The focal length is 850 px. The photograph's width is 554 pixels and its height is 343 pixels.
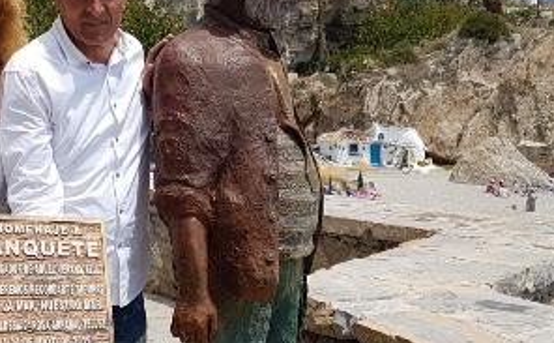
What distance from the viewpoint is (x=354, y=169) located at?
88.8 feet

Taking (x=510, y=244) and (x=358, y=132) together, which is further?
(x=358, y=132)

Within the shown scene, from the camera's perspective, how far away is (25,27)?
8.35 ft

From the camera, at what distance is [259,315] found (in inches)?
94.8

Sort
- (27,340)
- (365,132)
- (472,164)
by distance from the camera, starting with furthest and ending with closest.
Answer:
(365,132), (472,164), (27,340)

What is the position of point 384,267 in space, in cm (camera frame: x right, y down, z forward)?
(50, 45, 414)

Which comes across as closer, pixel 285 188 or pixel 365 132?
pixel 285 188

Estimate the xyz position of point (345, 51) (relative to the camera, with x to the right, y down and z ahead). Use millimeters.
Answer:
(3344, -5923, 42013)

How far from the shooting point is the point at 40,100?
86.1 inches

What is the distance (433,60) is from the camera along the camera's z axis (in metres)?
39.2

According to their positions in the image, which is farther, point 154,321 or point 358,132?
point 358,132

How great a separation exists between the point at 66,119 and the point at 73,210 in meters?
0.25

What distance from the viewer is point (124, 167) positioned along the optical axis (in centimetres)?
234

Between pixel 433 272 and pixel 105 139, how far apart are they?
220cm

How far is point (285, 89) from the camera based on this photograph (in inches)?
97.6

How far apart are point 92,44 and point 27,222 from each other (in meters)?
0.54

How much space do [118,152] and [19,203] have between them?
32 centimetres

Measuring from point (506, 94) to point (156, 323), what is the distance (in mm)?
35590

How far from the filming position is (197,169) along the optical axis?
2.22 m

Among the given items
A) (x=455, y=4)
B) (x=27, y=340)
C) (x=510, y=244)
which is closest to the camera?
(x=27, y=340)

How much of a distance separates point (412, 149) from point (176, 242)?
30.5m

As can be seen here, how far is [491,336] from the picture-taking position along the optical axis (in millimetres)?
3089

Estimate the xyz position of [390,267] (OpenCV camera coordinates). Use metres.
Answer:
(0.53, 0.45, 4.14)
